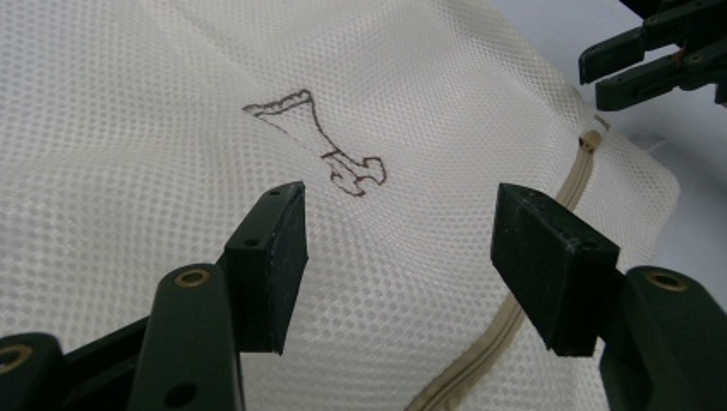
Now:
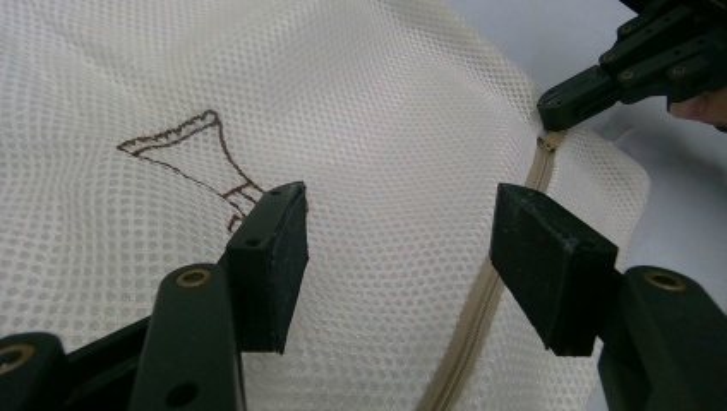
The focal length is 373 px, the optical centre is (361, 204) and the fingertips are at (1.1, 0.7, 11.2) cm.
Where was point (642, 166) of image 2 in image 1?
[672, 174]
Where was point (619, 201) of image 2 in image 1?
[650, 202]
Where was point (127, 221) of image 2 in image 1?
[252, 167]
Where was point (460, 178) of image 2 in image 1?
[511, 167]
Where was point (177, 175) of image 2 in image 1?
[287, 136]
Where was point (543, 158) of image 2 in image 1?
[584, 156]
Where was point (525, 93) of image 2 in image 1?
[569, 99]
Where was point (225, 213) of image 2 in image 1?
[325, 169]
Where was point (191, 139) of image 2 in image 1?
[290, 111]
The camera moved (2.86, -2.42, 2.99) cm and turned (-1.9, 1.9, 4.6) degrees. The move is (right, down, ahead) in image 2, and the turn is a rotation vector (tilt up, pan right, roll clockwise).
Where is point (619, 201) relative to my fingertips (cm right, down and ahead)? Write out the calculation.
Same point in image 1: (650, 202)
Lens distortion: small
Without the rotation = (650, 202) rotated by (1.9, -1.9, -4.6) degrees = (630, 168)
Shift in y = 168 − 201 = -33 px
Pixels from centre = 168 − 204 = -36 px
Depth = (focal length × move down − pixels from centre × move ahead) / shift = (373 × (-2.42) − (-36) × 2.99) / (-33) = (-902.66 − (-107.64)) / (-33) = -795.02 / (-33) = 24.1 cm
Right of the camera ≈ 16.9 cm
Down from the camera ≈ -0.2 cm
Offset = (right, down, depth) − fingertips = (16.9, -0.2, 24.1) − (1.1, 0.7, 11.2) = (15.8, -0.9, 12.9) cm
If I closed now, would that point be between the fingertips? no
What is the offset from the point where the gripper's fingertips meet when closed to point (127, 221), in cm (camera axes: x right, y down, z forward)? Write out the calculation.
Same point in image 1: (252, 167)
Lens distortion: small
Without the rotation = (252, 167) rotated by (1.9, -1.9, -4.6) degrees = (235, 164)
Shift in x = 235 − 127 = 108 px
Pixels from centre = 235 − 361 = -126 px
Depth = (focal length × move right − pixels from centre × move ahead) / shift = (373 × 2.86 − (-126) × 2.99) / 108 = (1066.78 − (-376.74)) / 108 = 1443.52 / 108 = 13.4 cm
Right of the camera = (x − centre x) × depth / focal length = (127 − 361) × 13.4 / 373 = -8.4 cm
Down from the camera = (y − centre y) × depth / focal length = (221 − 204) × 13.4 / 373 = 0.6 cm
Offset = (right, down, depth) − fingertips = (-8.4, 0.6, 13.4) − (1.1, 0.7, 11.2) = (-9.5, -0.1, 2.2) cm
If I closed now, would that point be between the fingertips? no
